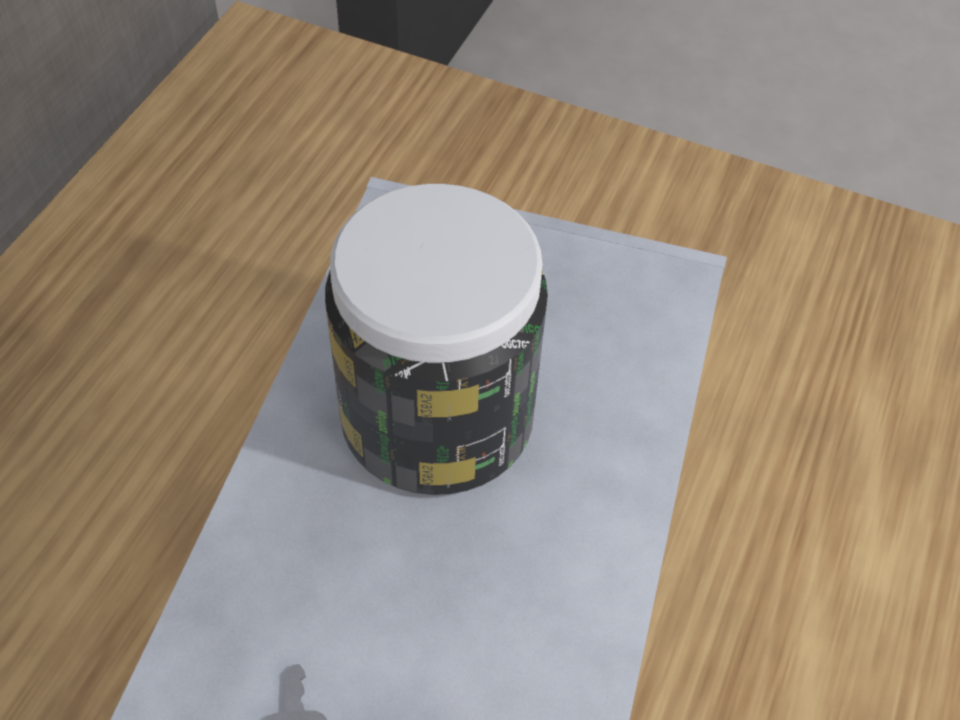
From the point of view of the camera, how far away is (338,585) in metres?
0.465

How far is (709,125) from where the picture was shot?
1.908 metres

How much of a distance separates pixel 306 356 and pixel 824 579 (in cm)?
38.5

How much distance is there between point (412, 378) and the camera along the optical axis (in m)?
0.417

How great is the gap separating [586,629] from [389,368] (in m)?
0.135

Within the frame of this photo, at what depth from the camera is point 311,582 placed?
0.465m

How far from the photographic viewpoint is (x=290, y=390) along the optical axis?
1.710ft

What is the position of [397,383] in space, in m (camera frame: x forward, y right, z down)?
(0.422, -0.030, 0.009)

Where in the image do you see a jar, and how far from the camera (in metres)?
[436, 336], 0.404 metres

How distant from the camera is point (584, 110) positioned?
983mm

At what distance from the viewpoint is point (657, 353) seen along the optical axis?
21.23 inches

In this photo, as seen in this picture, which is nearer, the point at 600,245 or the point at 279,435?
the point at 279,435

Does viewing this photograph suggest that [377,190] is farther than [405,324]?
Yes

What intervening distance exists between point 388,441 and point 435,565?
0.057 metres

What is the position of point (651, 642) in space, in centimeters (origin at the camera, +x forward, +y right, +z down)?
(69.9, 10.5, 17.3)

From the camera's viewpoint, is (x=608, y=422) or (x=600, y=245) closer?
(x=608, y=422)

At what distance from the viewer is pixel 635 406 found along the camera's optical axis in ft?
1.709

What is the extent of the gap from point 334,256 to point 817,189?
615mm
